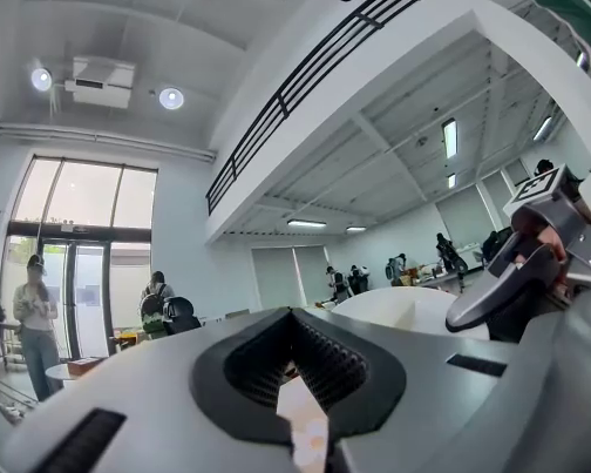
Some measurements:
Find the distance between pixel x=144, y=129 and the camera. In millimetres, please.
2876 mm
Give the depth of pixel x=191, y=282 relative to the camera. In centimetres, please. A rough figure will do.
324 cm
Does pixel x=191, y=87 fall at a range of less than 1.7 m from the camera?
nope
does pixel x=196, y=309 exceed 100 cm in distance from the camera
yep
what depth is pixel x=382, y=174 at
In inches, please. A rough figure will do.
120 in
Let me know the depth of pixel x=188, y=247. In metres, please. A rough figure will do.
3.41 m
